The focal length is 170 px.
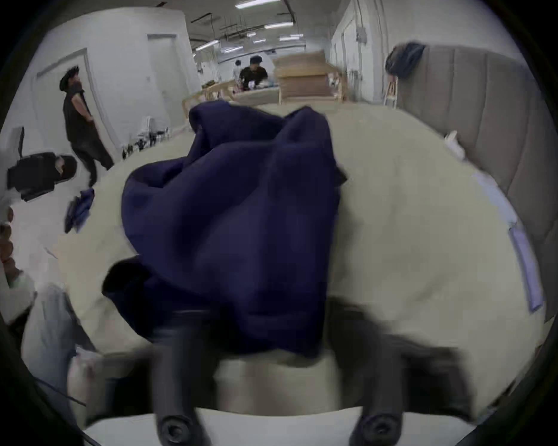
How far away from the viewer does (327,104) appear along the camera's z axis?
567 millimetres

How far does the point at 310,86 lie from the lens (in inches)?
38.43

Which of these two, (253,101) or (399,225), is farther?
(253,101)

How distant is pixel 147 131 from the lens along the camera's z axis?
68.9 cm

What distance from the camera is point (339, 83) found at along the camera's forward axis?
0.938 m

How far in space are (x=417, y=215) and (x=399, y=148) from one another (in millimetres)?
201

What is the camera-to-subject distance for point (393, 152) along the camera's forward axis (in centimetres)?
26.0

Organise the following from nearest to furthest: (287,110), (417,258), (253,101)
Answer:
(417,258) < (287,110) < (253,101)

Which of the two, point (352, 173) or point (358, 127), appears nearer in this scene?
point (352, 173)

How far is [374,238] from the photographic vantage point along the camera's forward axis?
152 mm

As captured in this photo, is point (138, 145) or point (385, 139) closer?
point (385, 139)

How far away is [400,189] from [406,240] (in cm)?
8.8

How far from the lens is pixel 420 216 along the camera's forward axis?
0.517ft

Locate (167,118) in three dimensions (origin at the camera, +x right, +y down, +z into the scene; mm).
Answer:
(-1886, -1794, 2119)

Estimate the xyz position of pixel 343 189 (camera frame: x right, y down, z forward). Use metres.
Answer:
(0.081, -0.042, 0.200)

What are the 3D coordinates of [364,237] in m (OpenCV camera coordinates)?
(0.086, 0.014, 0.157)

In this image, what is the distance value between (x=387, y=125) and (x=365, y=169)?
1.039 ft

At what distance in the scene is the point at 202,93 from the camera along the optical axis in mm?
1416

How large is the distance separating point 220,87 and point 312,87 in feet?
2.679

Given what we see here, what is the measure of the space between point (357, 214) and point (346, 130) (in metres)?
0.277

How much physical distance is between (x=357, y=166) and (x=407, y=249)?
0.488ft

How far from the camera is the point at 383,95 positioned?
224.3 centimetres

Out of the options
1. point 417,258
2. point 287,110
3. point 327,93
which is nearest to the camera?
point 417,258
